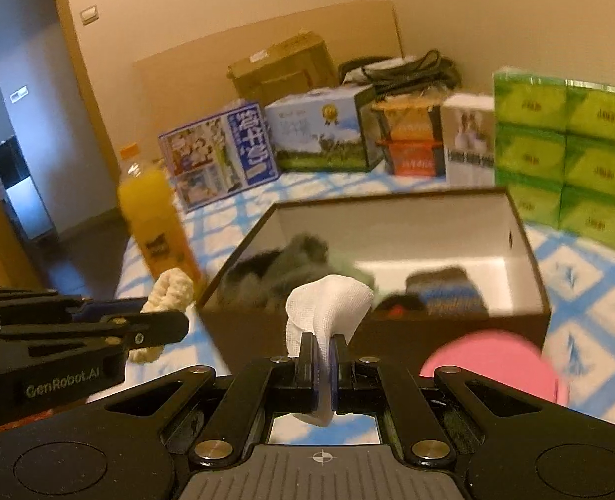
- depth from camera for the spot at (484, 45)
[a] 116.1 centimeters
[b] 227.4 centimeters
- a
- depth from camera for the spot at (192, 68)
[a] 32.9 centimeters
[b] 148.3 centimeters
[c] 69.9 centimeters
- b
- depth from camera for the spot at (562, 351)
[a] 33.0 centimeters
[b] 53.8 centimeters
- a
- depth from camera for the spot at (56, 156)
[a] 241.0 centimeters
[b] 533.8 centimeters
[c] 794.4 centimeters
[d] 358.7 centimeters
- a
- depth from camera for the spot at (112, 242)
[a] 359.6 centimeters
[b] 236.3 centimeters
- b
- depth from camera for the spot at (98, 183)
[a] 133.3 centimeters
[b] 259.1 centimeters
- b
